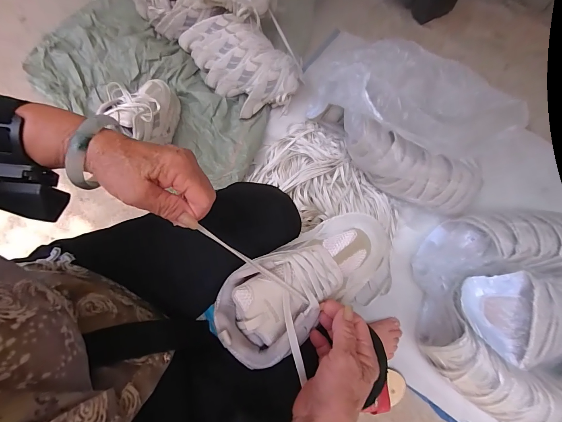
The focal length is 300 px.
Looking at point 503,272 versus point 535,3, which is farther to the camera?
point 535,3

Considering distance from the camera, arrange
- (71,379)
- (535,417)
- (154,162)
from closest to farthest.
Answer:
1. (71,379)
2. (154,162)
3. (535,417)

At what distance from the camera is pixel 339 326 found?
0.286 m

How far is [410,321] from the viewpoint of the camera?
2.529 ft

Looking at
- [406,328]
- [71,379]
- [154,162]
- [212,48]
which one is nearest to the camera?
[71,379]

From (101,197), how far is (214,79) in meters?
0.461

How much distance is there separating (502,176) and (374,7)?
2.340ft

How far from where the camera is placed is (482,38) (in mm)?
982

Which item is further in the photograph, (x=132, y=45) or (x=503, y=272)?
(x=132, y=45)

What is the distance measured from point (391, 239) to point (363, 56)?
45.4 centimetres

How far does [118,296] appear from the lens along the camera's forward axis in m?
0.309

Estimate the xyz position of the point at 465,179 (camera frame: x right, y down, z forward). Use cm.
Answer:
(43.1, -7.3, 70.3)

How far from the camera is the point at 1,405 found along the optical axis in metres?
0.147

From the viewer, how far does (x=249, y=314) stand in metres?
0.310

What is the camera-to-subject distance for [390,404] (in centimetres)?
67.9

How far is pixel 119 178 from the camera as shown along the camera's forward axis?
0.767ft

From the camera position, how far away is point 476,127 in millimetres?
681

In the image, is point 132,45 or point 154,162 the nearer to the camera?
point 154,162

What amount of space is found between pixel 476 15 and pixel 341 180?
0.817 meters

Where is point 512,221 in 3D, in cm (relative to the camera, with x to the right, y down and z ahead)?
(53.5, 2.5, 69.4)

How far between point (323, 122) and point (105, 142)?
70.0 centimetres

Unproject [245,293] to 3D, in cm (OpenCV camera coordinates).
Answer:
(-3.7, 8.5, 31.1)

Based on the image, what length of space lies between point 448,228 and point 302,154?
0.436 m
